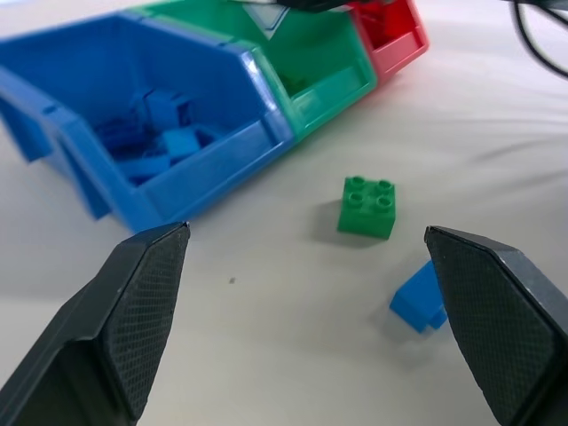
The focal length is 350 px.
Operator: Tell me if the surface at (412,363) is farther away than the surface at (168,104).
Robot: No
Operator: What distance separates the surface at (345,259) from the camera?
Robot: 20.7 centimeters
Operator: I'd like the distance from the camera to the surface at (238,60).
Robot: 22.4 centimeters
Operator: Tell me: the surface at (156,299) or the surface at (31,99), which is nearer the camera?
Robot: The surface at (156,299)
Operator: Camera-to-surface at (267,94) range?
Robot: 23.3 centimeters
